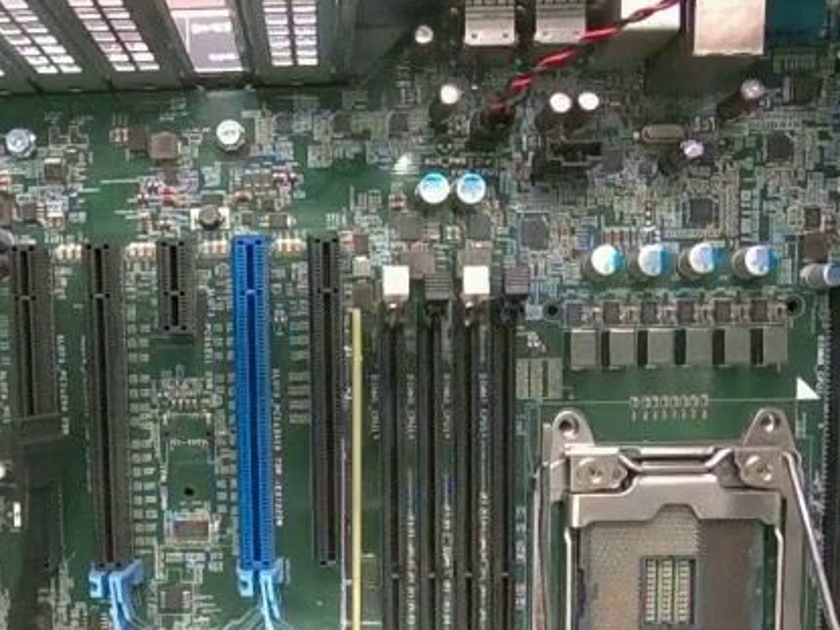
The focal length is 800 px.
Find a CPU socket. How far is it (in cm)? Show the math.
Position in the image: (670, 560)
Edge pixels: (535, 586), (802, 586)
Apparent span = 802 - 535 = 267 px
Real span ≈ 7.7 cm
Distance = focal length × real span / apparent span = 800 × 7.7 / 267 = 23.1 cm
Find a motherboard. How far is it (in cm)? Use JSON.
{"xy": [575, 422], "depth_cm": 22.3}
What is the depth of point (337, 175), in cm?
22.0
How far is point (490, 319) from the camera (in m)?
0.219
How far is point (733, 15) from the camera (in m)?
0.187
